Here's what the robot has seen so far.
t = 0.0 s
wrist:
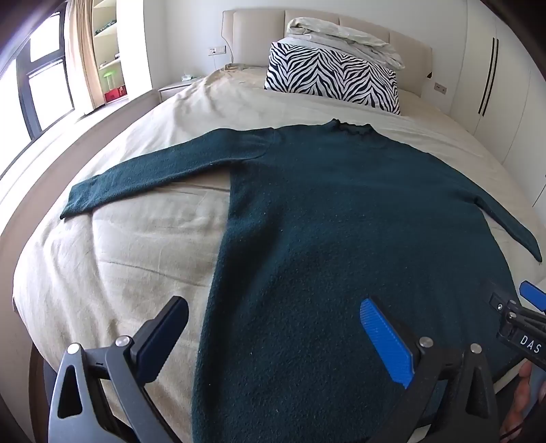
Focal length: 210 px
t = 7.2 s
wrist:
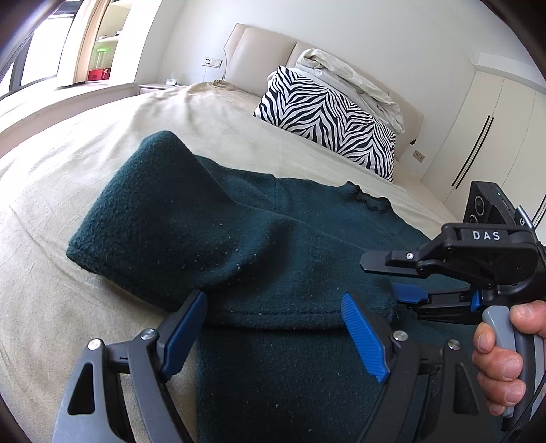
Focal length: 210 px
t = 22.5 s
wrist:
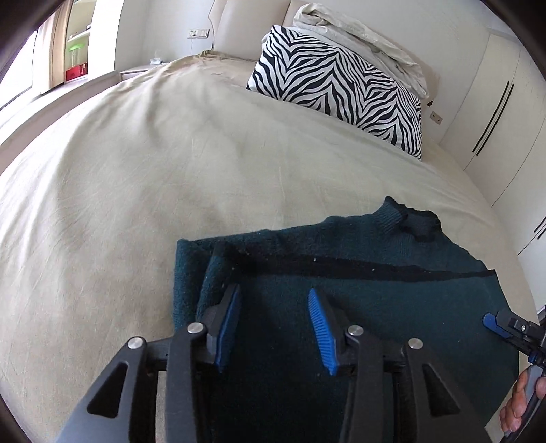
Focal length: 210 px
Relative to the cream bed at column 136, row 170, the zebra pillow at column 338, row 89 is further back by 286 millimeters.
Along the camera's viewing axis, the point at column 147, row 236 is 128 millimeters out.
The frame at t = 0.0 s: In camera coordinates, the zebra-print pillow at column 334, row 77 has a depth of 651 millimeters.
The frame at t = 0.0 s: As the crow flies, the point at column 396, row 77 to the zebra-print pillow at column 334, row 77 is 1277 millimeters.
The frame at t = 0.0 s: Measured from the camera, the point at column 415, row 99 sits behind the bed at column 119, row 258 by 842 millimeters.
